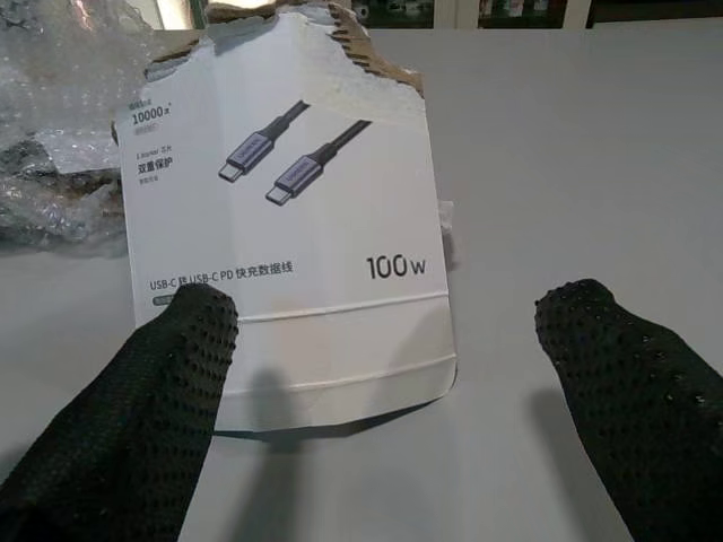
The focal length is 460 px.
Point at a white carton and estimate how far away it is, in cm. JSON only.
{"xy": [328, 259], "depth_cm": 12.9}
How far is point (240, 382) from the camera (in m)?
0.128
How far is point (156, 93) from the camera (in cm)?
13.6
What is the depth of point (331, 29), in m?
0.138
